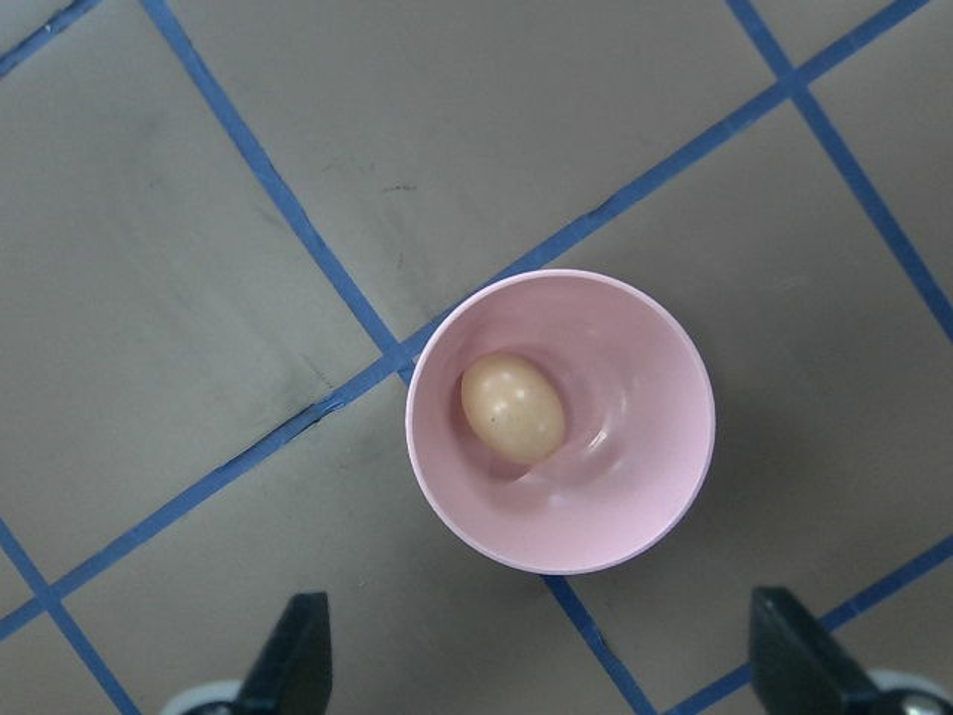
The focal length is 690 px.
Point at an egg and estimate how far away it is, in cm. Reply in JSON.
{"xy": [514, 410], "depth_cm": 32.8}
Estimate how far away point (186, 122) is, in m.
0.355
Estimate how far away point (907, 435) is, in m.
0.348
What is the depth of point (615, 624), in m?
0.364
